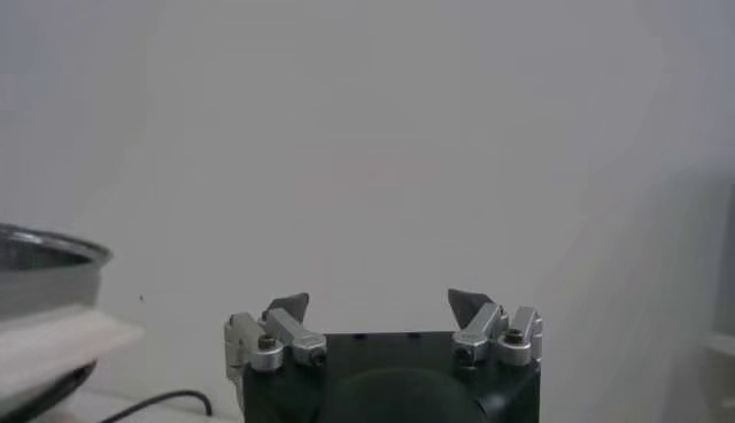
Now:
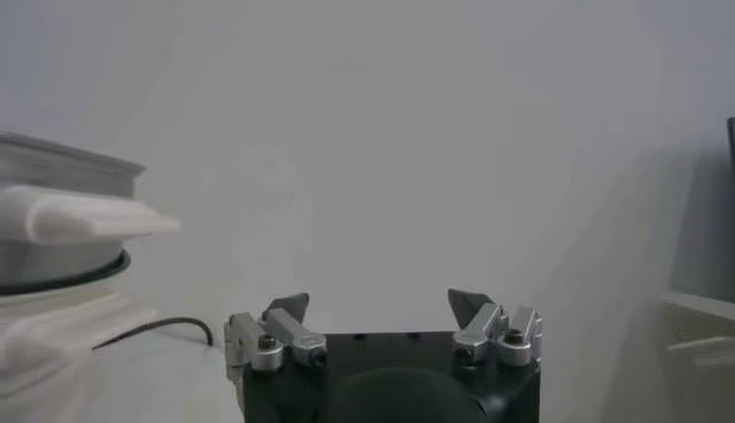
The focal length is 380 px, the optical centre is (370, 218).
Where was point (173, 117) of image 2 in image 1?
[163, 173]
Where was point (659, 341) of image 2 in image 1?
[710, 391]
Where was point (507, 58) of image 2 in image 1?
[511, 87]
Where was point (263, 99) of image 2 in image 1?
[254, 148]
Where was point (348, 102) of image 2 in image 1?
[344, 146]
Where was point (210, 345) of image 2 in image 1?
[209, 415]
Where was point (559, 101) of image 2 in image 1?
[572, 130]
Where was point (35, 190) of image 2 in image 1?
out of view
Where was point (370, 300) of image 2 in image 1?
hidden
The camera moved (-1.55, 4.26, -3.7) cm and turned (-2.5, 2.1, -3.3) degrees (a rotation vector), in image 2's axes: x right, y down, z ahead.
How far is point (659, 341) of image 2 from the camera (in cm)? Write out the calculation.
Match in image 1: (710, 391)
Lens distortion: small
With the camera's turn undone = (710, 391) rotated by (2.5, -2.1, 3.3) degrees = (670, 384)
Disparity in y = 384 - 341 = 43 px
Pixels from centre = 384 - 218 = 166 px
Depth = (focal length · move down - pixels from centre · move ahead) / disparity = (380 · 4.26 - 166 · (-3.7)) / 43 = (1618.8 - (-614.2)) / 43 = 2233 / 43 = 51.9 cm
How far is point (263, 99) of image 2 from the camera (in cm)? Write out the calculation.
Match in image 1: (254, 148)
Lens distortion: small
With the camera's turn undone = (254, 148) rotated by (2.5, -2.1, 3.3) degrees = (242, 123)
Disparity in y = 123 - 99 = 24 px
Pixels from centre = 123 - 218 = -95 px
Depth = (focal length · move down - pixels from centre · move ahead) / disparity = (380 · 4.26 - (-95) · (-3.7)) / 24 = (1618.8 - 351.5) / 24 = 1267.3 / 24 = 52.8 cm
